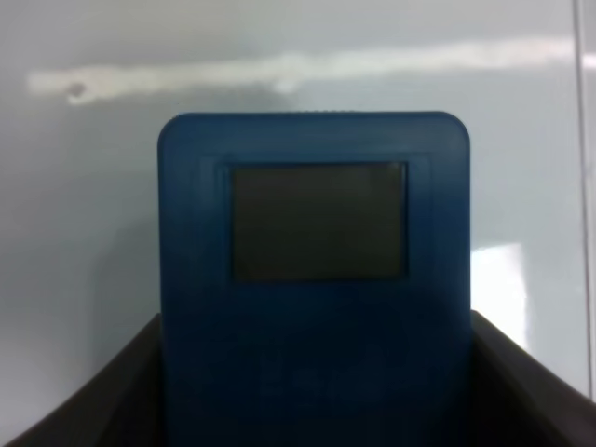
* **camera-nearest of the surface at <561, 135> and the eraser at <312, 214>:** the eraser at <312, 214>
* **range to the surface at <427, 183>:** 4 inches
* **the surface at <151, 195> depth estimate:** 7 inches
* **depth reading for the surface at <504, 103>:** 7 inches
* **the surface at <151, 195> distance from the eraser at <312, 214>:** 3 inches
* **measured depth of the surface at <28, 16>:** 6 inches
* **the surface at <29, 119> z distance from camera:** 6 inches
